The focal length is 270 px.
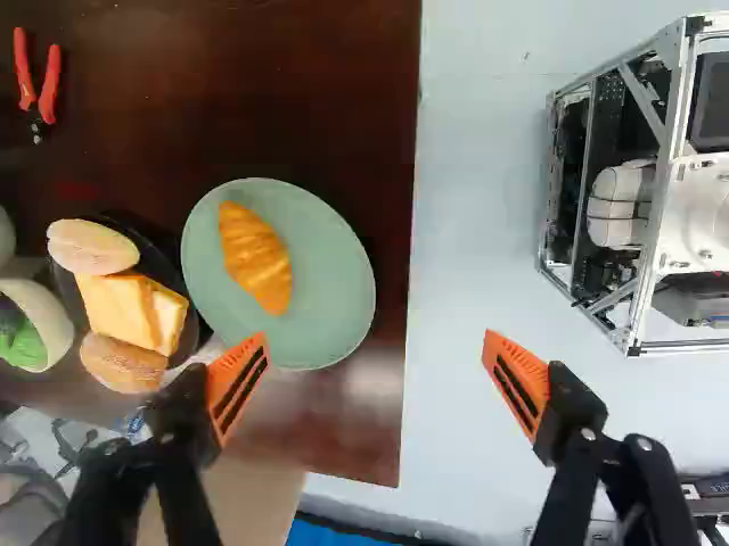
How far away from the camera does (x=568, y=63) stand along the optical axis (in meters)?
0.761

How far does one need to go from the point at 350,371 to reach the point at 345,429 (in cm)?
12.5

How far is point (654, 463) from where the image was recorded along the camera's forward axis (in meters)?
0.093

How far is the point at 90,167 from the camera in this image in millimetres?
340

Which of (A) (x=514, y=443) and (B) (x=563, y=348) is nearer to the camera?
(B) (x=563, y=348)

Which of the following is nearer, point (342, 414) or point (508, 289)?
point (342, 414)

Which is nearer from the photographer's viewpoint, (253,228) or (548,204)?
(253,228)

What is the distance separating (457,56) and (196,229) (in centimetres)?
89.2

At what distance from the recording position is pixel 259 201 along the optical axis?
0.969ft

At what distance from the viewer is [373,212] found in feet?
0.967

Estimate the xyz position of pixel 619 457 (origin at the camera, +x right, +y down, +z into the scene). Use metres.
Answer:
(0.093, 0.067, 0.101)

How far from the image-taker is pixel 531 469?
4.662 feet

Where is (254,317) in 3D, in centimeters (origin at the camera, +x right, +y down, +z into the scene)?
(-16.5, 4.7, 37.1)

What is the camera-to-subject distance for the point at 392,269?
1.033ft

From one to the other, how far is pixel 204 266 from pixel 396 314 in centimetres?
25.2

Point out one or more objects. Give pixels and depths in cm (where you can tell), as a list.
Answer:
- green plate (325, 286)
- dark plate (191, 298): 35.9 cm
- sandwich (131, 308)
- croissant (256, 257)
- dark table (320, 68): 25.3 cm

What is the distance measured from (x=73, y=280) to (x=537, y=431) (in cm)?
57.3

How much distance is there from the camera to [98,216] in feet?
1.174
